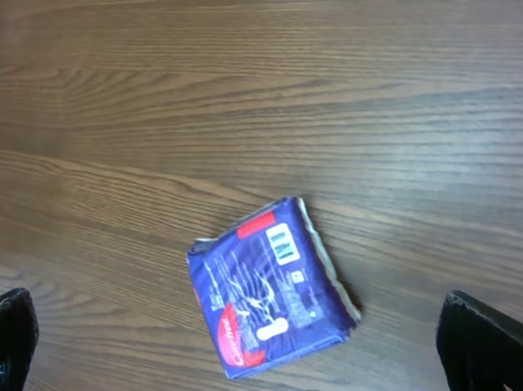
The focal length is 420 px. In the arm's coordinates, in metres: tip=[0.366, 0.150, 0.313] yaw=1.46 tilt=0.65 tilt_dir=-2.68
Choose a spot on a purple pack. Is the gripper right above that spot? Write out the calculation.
Purple pack: pixel (280, 310)
Where the gripper would land: (368, 232)
Gap right in the picture ≈ -0.068 m
Gap up in the picture ≈ -0.065 m
Picture right, in the arm's axes = (cos(yaw), sin(yaw)) = (cos(1.46), sin(1.46)) = (0.111, 0.994)
Picture up, in the arm's axes = (-sin(yaw), cos(yaw)) = (-0.994, 0.111)
Move = gap right * picture right + gap up * picture up = -0.068 * (0.111, 0.994) + (-0.065) * (-0.994, 0.111) = (0.057, -0.075) m
Goal = tip + move = (0.366, 0.150) + (0.057, -0.075) = (0.423, 0.075) m
Distance to move = sqrt(0.057^2 + (-0.075)^2) = 0.094 m
Lined up (within 0.02 m)? 0.094 >= 0.02, so no
